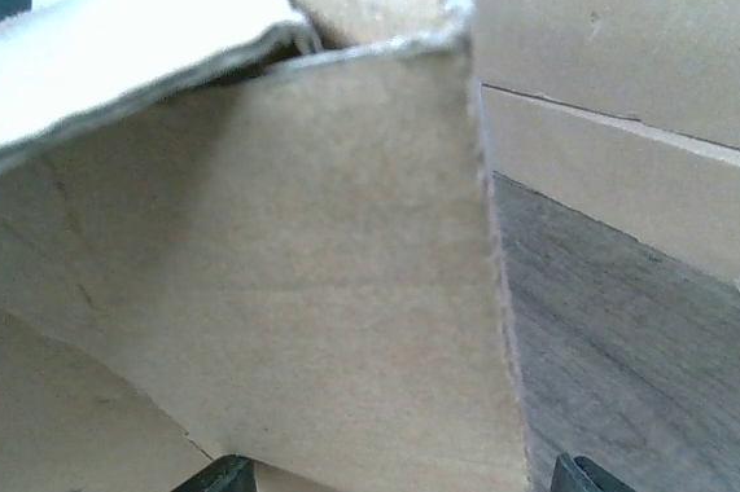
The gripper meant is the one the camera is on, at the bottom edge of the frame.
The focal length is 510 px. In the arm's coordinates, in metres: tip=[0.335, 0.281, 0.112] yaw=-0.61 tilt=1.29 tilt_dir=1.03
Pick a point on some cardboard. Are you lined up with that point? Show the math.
Cardboard: pixel (726, 210)
Going straight down, the gripper lands: below the image
Error right in the image ≈ 0.128 m
Error up in the image ≈ 0.138 m
Image right, in the arm's axes = (cos(yaw), sin(yaw)) = (cos(-0.61), sin(-0.61)) = (0.820, -0.573)
Image up, in the arm's axes = (-sin(yaw), cos(yaw)) = (0.573, 0.820)
Move = error right × image right + error up × image up = 0.128 × (0.820, -0.573) + 0.138 × (0.573, 0.820) = (0.184, 0.040) m
Goal = tip + move = (0.335, 0.281) + (0.184, 0.040) = (0.519, 0.321) m
Distance to move = √(0.184² + 0.040²) = 0.188 m
Lined up (within 0.02 m)? 0.188 ≥ 0.02, so no
